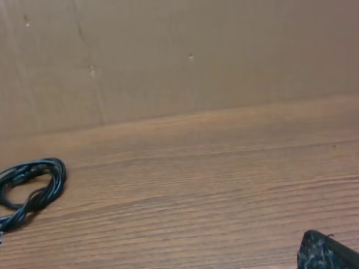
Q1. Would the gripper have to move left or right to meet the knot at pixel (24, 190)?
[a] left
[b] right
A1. [a] left

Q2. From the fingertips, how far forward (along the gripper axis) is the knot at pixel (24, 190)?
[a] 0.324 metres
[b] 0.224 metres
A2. [a] 0.324 metres

